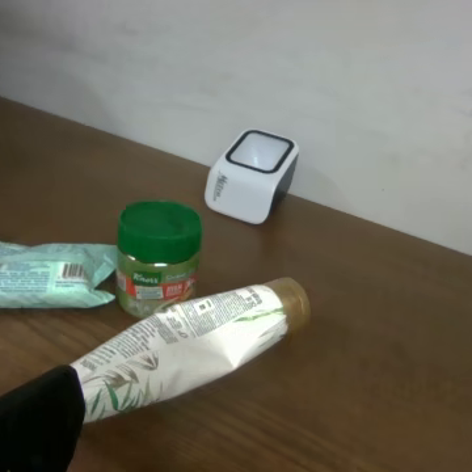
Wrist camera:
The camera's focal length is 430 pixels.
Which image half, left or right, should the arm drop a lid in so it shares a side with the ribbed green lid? Left.
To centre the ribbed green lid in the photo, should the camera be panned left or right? Left.
